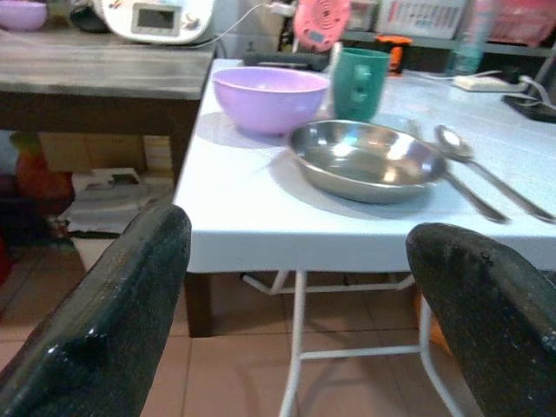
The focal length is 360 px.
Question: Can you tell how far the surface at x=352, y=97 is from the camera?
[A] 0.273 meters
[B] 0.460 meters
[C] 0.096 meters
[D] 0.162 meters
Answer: B

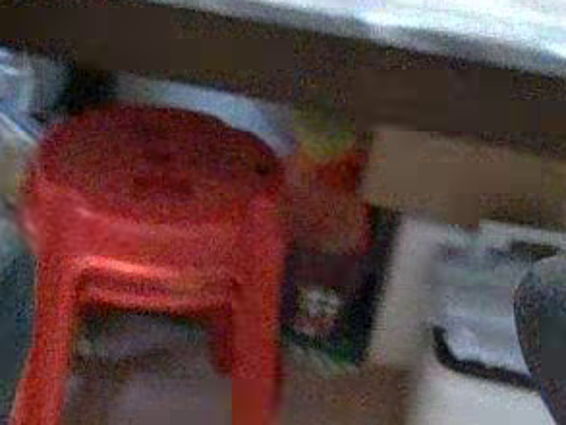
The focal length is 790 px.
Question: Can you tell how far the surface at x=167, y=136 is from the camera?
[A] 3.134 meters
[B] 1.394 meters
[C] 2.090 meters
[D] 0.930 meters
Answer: D

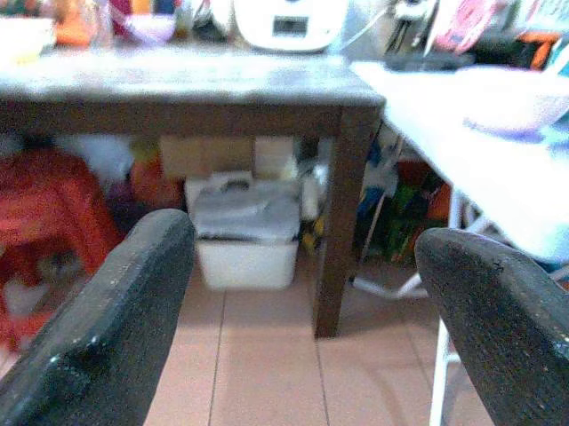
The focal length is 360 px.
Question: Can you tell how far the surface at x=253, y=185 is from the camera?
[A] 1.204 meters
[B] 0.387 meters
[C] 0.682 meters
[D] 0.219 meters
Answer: A

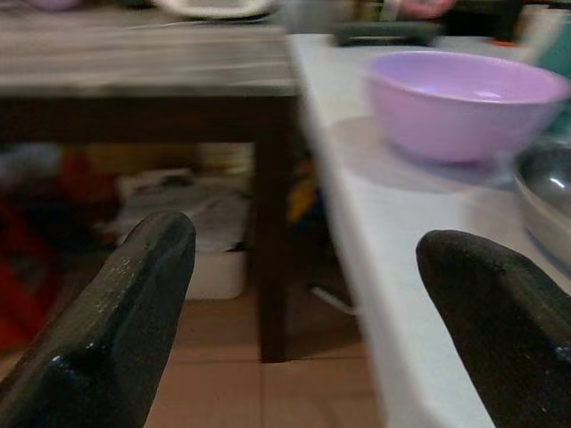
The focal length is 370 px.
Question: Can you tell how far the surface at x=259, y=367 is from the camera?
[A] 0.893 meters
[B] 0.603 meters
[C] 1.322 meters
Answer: A

